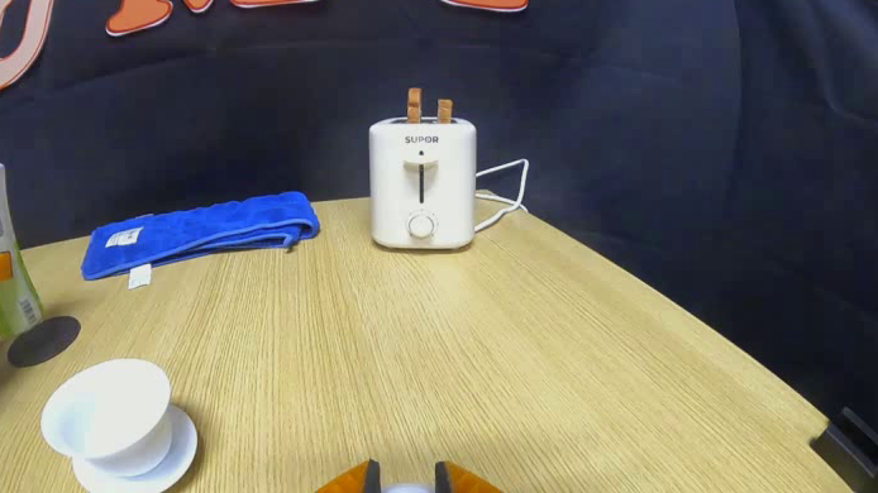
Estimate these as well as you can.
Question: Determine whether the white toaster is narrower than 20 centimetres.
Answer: Yes

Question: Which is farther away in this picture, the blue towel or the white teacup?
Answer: The blue towel

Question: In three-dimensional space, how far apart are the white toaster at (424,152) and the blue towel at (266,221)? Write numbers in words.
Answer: Twenty-four centimetres

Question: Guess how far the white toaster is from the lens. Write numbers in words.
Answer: Forty-three centimetres

